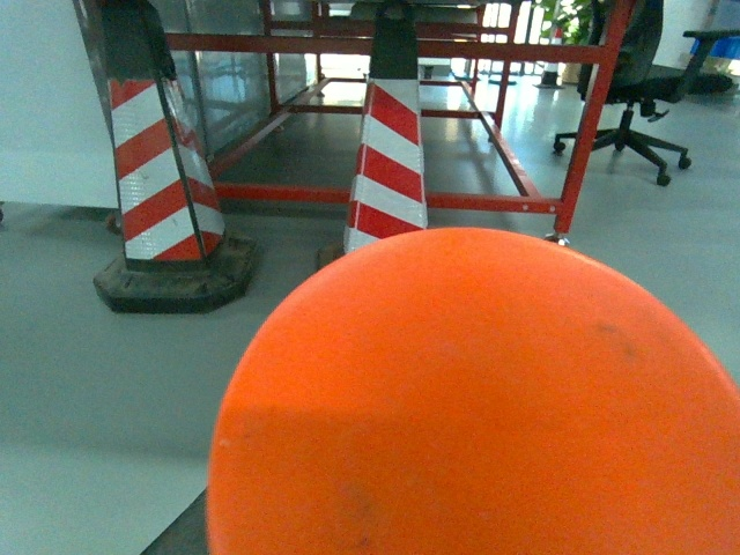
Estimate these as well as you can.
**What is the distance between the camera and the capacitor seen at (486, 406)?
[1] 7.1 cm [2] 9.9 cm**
1

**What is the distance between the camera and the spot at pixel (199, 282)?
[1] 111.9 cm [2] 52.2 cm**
1

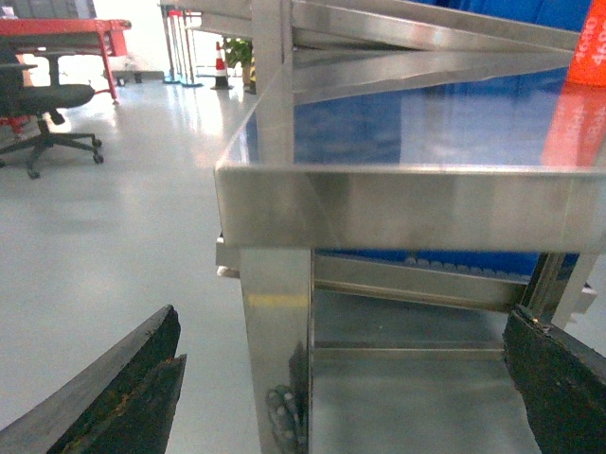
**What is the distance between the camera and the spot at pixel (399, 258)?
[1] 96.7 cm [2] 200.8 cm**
1

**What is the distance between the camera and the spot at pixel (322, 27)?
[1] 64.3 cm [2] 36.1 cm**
1

